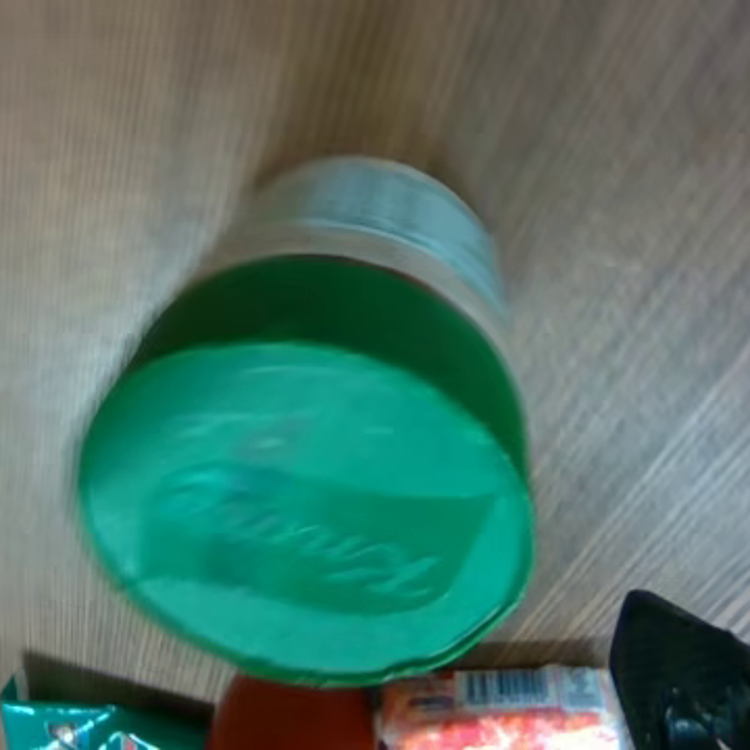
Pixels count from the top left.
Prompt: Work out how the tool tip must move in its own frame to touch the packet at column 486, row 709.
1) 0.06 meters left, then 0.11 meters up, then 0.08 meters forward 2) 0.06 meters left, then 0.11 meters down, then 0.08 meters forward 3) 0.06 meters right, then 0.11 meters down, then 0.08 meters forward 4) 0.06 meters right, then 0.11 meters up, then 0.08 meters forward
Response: 3) 0.06 meters right, then 0.11 meters down, then 0.08 meters forward

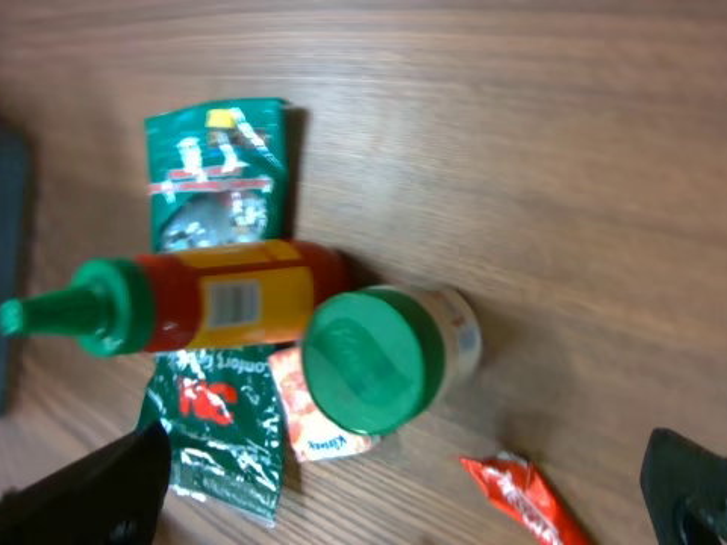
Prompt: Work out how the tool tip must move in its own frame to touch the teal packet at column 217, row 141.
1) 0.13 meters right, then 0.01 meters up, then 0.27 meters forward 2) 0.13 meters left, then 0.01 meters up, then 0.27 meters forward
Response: 2) 0.13 meters left, then 0.01 meters up, then 0.27 meters forward

